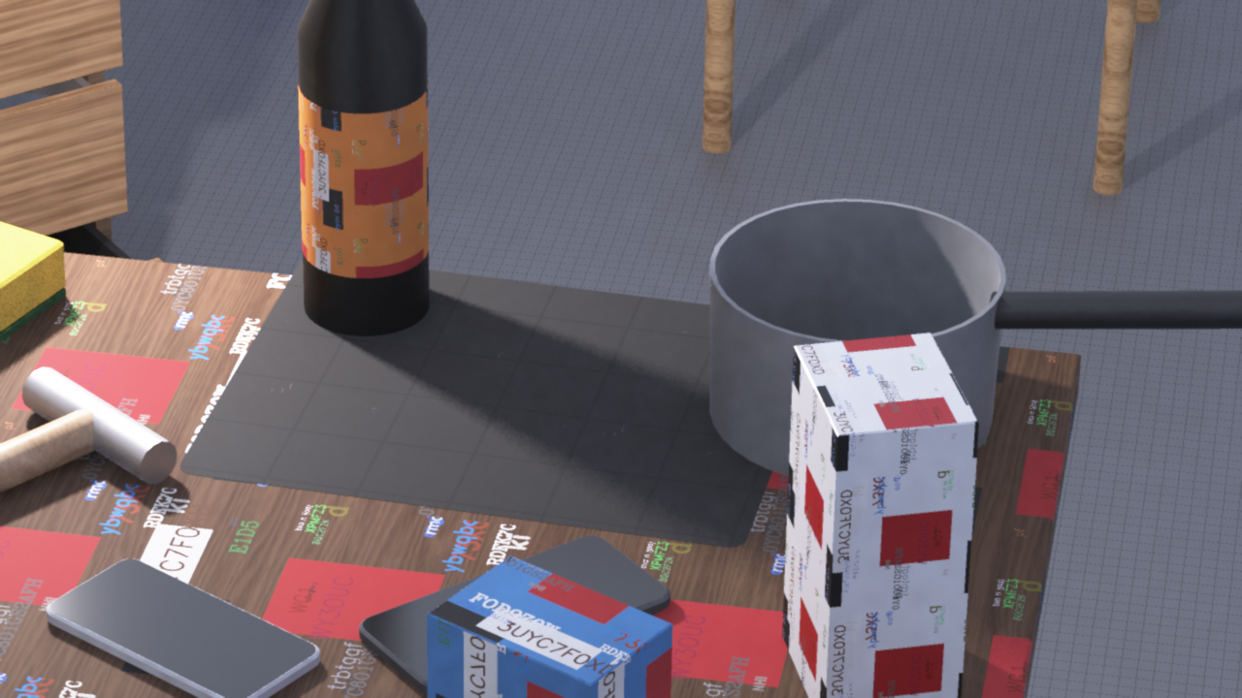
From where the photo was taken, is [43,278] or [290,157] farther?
[290,157]

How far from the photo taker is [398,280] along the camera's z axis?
2674 mm

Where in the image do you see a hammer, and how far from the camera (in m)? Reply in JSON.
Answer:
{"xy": [80, 434], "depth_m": 2.547}

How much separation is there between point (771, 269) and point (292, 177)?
168.8 cm

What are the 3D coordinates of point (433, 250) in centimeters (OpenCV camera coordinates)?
(-17.4, -9.1, 416.5)

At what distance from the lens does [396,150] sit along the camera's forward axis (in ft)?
8.626

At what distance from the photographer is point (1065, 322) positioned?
8.318ft

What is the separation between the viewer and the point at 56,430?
2541 millimetres

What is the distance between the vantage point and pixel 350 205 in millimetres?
2641

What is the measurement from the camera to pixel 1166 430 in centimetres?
390.7

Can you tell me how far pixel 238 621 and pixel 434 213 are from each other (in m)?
1.840

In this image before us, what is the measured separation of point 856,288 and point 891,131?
1.728 meters

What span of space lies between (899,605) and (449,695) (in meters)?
0.276

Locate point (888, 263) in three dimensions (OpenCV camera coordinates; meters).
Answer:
(0.158, -0.051, 2.658)

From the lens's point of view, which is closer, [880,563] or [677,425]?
[880,563]

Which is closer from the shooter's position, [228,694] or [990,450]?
[228,694]

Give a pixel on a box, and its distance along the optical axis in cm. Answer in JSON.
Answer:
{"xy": [878, 520], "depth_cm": 227.8}

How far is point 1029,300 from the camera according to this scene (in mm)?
2542

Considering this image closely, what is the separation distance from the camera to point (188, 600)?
2424mm
